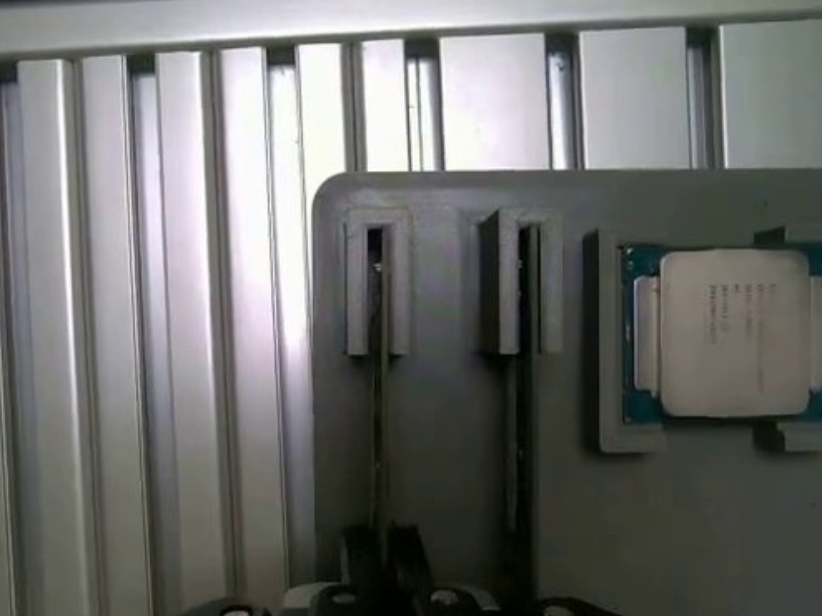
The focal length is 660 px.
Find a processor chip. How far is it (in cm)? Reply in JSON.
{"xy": [736, 305], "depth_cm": 15.9}
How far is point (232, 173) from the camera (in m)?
0.184
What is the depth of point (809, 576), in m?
0.173
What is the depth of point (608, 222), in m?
0.172
